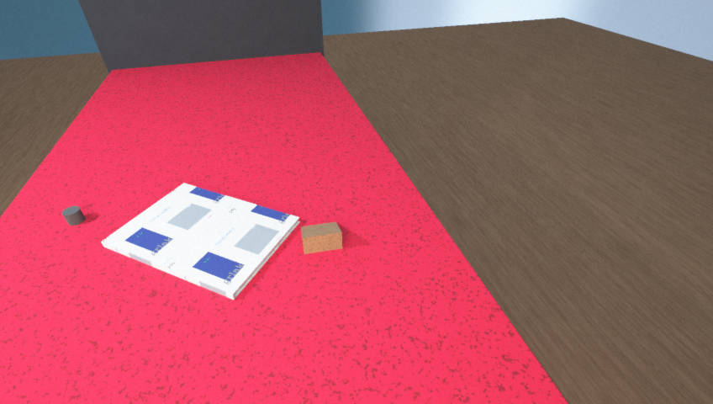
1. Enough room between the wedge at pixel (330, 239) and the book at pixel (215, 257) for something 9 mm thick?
No
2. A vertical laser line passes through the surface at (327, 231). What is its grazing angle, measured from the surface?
64°
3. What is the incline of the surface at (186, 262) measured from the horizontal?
0°
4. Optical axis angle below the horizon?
38°
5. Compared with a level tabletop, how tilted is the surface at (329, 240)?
90°
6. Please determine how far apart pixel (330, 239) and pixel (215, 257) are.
150 mm
